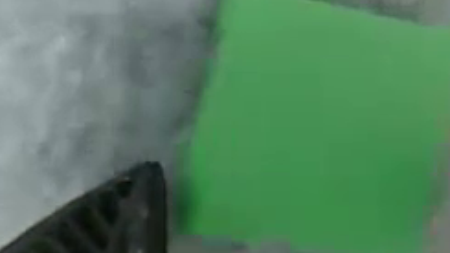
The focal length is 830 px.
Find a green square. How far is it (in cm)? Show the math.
Position in the image: (322, 127)
Endpoints: (200, 105), (445, 155)
Size in the image = √((445 - 200)² + (155 - 105)²) = 250 px
Real size ≈ 3.8 cm
Distance = focal length × real size / size in the image = 830 × 3.8 / 250 = 12.6 cm
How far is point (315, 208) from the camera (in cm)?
12.2
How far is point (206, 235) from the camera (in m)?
0.129
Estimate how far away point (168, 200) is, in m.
0.127
